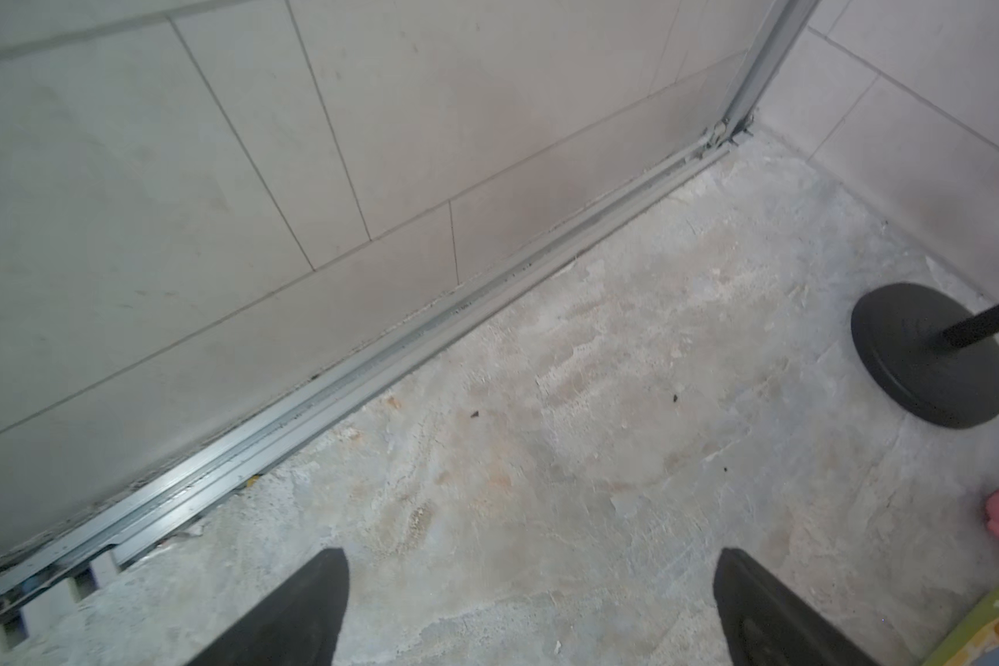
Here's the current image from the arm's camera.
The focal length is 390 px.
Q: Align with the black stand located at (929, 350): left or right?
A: right
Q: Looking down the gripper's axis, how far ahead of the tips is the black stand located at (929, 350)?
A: Close to 19.1 centimetres.
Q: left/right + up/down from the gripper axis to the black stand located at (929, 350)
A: Go 29.4 centimetres right and 4.9 centimetres down.
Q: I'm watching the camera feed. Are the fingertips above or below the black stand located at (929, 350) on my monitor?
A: The fingertips appear below the black stand located at (929, 350) in the image.
